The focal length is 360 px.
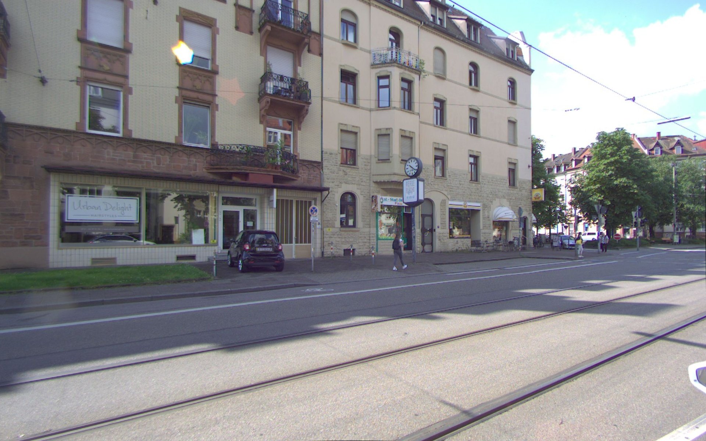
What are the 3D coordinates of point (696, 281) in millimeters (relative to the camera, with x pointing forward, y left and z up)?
(10537, -9935, -1642)

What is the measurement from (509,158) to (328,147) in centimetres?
1759

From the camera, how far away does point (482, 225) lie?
28157 mm

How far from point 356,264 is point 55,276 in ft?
33.3

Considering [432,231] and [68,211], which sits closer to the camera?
[68,211]

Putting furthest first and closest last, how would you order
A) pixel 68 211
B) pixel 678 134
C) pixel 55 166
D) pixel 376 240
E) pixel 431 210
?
pixel 678 134 → pixel 431 210 → pixel 376 240 → pixel 68 211 → pixel 55 166

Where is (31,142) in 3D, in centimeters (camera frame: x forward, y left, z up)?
(1320, 1183, 283)

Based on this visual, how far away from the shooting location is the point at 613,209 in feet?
134

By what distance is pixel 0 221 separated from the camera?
12.7 m

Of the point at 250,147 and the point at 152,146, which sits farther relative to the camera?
the point at 250,147

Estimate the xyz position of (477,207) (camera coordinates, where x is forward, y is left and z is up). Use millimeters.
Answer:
(27910, -9427, 1159)

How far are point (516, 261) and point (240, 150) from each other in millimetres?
15495

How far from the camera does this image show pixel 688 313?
6.52 meters

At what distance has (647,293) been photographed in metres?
8.60

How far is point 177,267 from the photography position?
11.9m

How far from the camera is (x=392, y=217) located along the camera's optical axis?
2484 centimetres

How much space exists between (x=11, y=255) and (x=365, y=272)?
12702 mm

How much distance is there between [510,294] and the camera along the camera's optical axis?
8.72m

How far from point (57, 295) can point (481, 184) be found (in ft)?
86.1

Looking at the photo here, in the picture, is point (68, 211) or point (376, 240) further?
point (376, 240)

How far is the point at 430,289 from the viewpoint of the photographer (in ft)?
31.5

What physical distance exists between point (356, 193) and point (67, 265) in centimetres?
1373

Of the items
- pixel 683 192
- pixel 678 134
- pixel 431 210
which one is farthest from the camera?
pixel 678 134
